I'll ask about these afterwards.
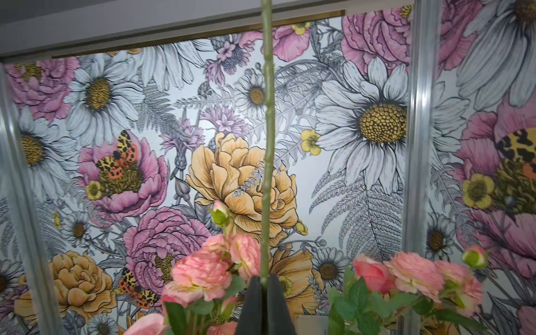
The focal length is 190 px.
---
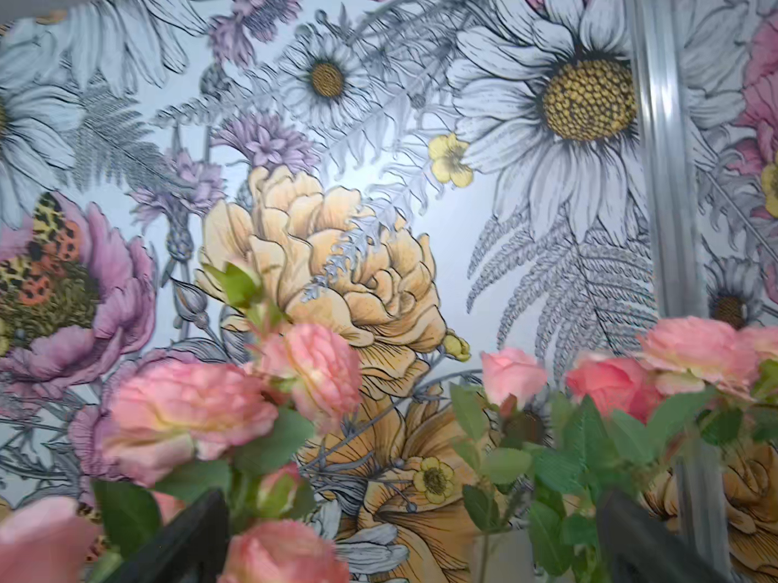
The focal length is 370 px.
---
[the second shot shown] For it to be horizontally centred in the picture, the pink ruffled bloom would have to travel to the left.
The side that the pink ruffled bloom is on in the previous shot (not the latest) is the left.
